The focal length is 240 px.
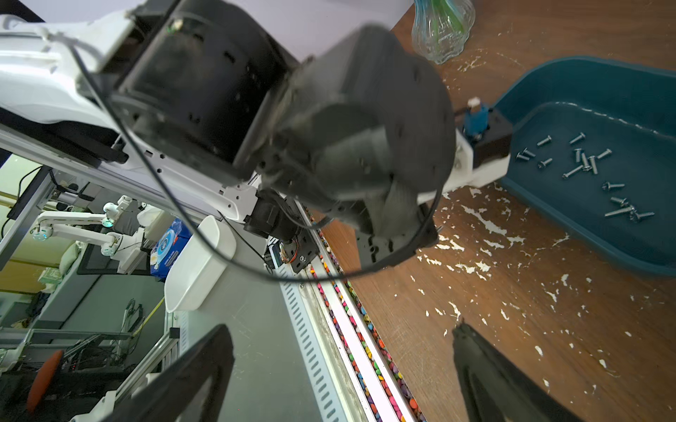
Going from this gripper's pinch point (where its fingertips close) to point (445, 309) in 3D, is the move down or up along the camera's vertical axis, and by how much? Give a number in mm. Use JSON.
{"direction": "down", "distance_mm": 82}

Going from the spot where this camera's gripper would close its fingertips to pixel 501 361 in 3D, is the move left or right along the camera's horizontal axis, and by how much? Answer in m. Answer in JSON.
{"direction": "right", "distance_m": 0.047}

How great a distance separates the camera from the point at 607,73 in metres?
0.267

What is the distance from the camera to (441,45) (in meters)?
0.459

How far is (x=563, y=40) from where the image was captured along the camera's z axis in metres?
0.365

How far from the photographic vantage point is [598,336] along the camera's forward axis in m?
0.236

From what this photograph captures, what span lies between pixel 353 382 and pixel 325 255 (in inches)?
7.93

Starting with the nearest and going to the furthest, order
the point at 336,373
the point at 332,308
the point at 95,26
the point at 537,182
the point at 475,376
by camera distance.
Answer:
the point at 475,376 → the point at 95,26 → the point at 537,182 → the point at 336,373 → the point at 332,308

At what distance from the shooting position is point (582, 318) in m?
0.247

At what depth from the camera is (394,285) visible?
37.5cm

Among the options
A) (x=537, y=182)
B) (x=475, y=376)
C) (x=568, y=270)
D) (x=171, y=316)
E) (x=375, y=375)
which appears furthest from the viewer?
(x=171, y=316)

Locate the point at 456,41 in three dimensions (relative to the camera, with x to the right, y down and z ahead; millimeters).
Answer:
(224, -293, 454)

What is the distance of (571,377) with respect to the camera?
23.6cm

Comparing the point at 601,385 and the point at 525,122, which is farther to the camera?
the point at 525,122

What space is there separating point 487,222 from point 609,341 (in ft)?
0.507

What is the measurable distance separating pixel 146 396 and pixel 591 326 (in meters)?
0.363

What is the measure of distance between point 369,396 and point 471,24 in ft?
2.048

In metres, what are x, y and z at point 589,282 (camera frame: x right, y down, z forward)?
(0.268, 0.078, 0.254)

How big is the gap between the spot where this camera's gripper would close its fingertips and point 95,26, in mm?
209

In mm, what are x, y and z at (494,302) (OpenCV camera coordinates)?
(191, 113, 294)

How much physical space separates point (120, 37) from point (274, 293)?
0.470 m

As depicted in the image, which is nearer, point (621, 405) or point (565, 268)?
point (621, 405)

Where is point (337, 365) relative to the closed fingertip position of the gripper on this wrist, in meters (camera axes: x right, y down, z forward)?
(-0.004, 0.188, 0.283)

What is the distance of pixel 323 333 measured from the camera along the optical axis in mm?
408

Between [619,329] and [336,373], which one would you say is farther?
[336,373]

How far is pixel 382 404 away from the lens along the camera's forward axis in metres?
0.323

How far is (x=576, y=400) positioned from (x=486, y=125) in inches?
10.57
